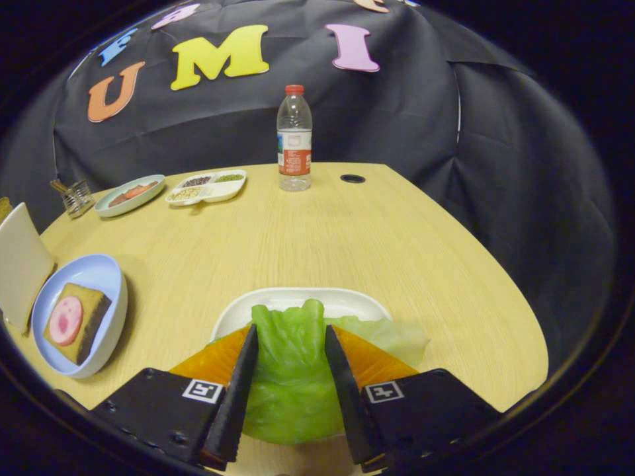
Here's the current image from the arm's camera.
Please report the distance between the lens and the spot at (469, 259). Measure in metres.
0.229 metres
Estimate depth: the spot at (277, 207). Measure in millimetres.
337 millimetres
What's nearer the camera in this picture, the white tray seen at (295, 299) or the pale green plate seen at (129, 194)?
the white tray
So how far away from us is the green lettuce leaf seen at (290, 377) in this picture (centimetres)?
10.0 centimetres
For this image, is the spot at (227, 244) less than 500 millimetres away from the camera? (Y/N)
Y
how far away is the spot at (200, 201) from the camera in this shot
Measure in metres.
0.363 metres
